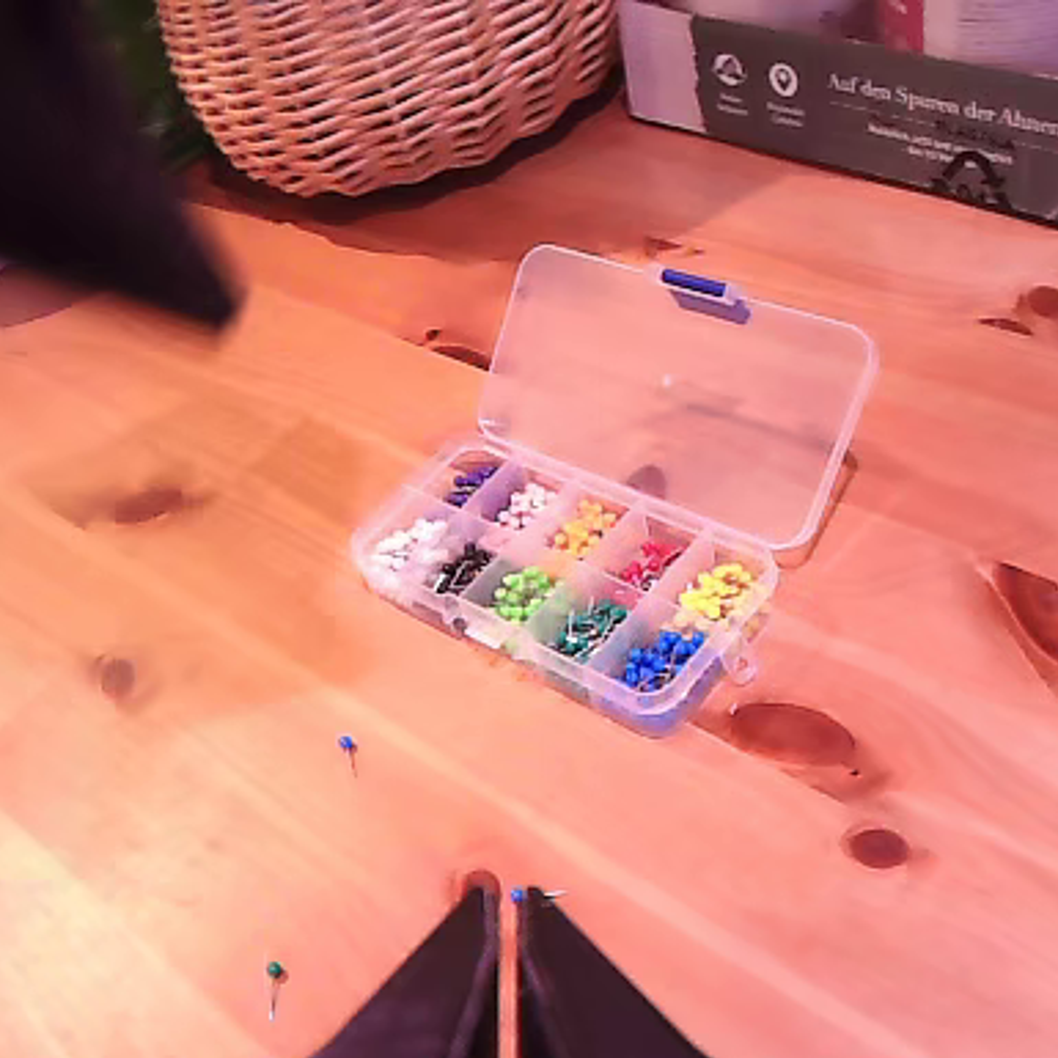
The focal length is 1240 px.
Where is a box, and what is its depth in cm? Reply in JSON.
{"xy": [660, 397], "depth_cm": 43.3}
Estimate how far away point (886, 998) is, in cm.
28.9
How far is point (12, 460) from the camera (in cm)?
50.9
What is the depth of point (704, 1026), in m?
0.295
